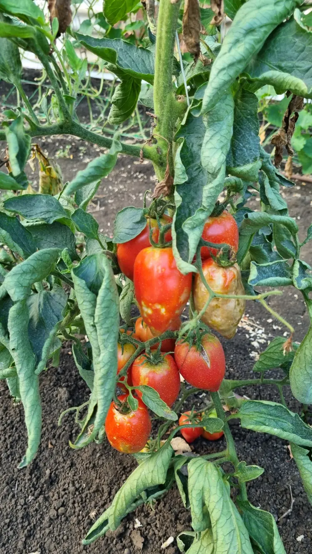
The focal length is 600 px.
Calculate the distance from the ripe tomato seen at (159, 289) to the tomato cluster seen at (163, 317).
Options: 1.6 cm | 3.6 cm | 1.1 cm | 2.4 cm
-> 3.6 cm
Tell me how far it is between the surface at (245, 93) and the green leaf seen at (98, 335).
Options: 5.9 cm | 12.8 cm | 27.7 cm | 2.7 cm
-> 27.7 cm
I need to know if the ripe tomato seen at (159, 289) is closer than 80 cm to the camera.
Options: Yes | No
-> Yes
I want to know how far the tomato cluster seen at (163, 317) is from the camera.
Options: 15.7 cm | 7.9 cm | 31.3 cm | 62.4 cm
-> 62.4 cm
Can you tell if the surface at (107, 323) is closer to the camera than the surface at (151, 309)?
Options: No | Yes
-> Yes
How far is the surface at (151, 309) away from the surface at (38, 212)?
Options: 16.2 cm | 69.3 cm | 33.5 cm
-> 16.2 cm
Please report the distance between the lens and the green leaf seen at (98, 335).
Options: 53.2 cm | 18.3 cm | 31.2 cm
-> 53.2 cm
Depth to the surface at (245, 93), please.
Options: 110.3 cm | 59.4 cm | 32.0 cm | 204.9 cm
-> 59.4 cm
